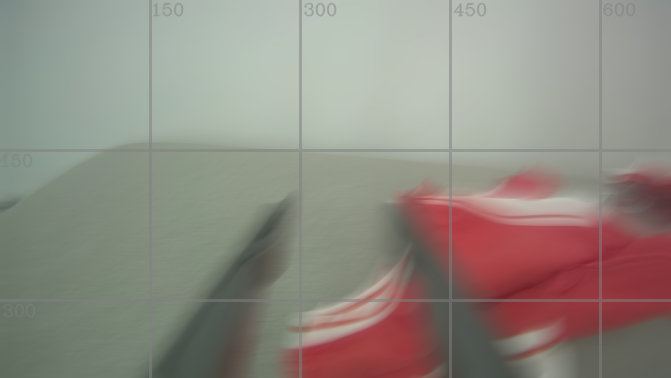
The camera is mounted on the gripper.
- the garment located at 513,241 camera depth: 21.7cm
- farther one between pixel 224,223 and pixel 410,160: pixel 410,160
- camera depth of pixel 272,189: 30.4cm
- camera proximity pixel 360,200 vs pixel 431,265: pixel 431,265
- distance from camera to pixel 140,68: 51.3cm
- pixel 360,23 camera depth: 49.4cm
